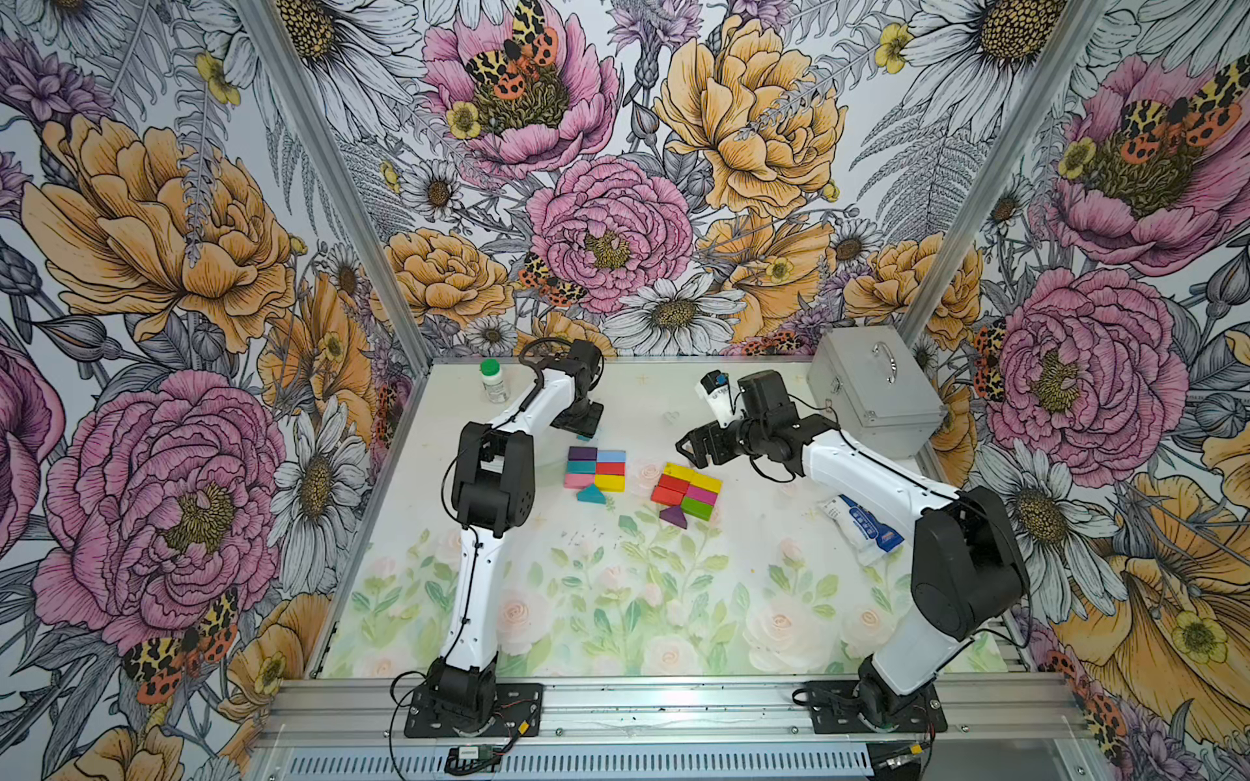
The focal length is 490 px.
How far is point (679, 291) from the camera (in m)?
1.120
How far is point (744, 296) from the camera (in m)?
1.137
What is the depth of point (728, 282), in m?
1.103
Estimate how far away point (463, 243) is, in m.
1.029
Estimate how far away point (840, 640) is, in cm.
82.4
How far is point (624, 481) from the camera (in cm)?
101.5
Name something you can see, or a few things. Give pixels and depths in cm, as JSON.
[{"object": "purple triangle block", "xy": [673, 515], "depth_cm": 95.0}, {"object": "teal block", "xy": [592, 494], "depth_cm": 98.0}, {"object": "yellow block long", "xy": [697, 479], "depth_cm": 101.9}, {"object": "green block", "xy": [690, 506], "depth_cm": 97.8}, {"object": "red block", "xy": [676, 485], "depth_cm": 100.2}, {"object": "magenta block", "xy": [696, 493], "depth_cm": 98.9}]
